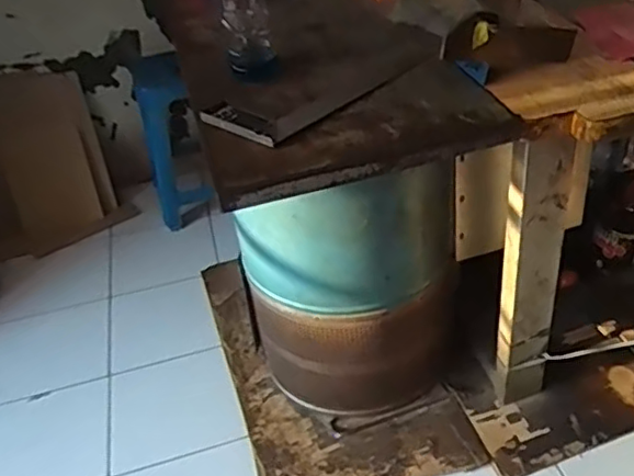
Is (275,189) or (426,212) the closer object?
(275,189)

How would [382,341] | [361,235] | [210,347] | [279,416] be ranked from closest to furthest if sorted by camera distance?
[361,235], [382,341], [279,416], [210,347]

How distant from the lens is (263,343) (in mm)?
1633

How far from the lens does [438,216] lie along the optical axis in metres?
1.199

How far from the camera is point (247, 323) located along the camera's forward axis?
172.3cm

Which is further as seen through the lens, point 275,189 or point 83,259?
point 83,259

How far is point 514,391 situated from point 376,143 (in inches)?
39.08

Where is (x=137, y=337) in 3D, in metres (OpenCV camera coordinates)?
(-0.444, 0.254, 1.772)

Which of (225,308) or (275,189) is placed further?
(225,308)

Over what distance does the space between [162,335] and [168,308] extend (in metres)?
0.100

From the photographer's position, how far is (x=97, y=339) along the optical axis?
1.781 metres

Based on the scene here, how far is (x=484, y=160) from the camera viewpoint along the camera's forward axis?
120.7cm

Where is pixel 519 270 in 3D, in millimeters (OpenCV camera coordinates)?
(382, 61, 1187)

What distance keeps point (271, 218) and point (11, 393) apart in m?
0.881

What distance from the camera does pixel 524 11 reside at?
0.902 m

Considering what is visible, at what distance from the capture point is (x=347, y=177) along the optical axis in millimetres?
703

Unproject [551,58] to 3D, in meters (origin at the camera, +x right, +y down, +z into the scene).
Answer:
(0.306, -0.235, 0.817)

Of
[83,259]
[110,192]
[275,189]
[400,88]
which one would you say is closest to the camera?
[275,189]

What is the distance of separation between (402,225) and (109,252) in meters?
1.176

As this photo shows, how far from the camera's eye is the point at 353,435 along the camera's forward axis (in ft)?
4.671

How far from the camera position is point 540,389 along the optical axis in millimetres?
1456

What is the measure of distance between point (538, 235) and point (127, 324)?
113.4 cm

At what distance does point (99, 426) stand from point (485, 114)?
1.279 m
